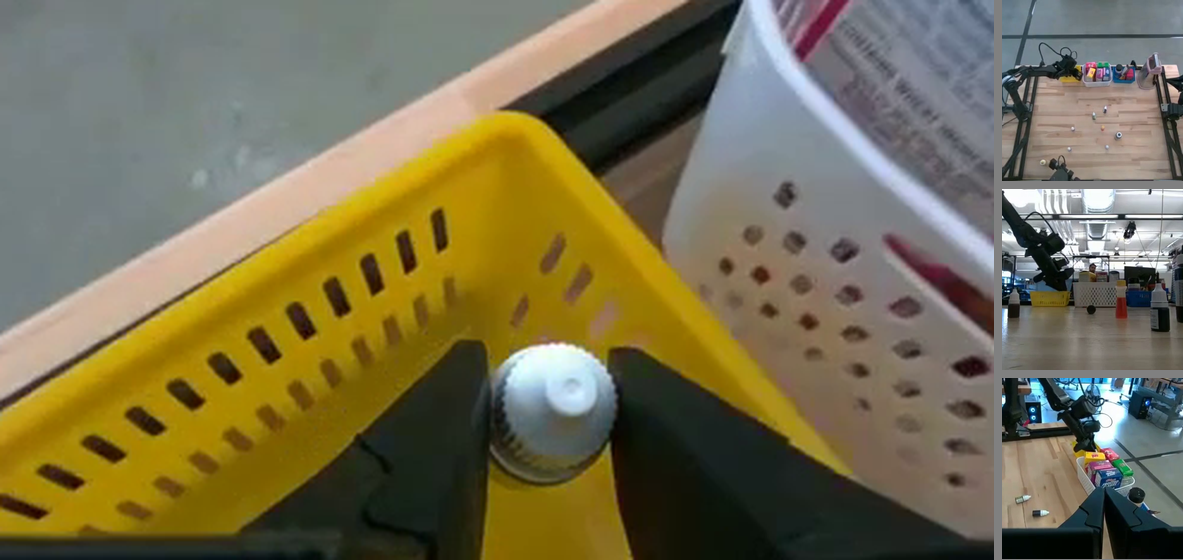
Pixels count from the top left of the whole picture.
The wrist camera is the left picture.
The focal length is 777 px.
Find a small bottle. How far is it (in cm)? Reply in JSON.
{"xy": [548, 405], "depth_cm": 9.1}
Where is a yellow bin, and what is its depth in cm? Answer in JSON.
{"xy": [307, 343], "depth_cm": 13.6}
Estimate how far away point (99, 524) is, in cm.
13.3
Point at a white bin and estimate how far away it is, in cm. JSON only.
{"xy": [854, 212], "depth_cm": 10.2}
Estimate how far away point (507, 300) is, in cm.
16.3
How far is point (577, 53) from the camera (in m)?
0.19
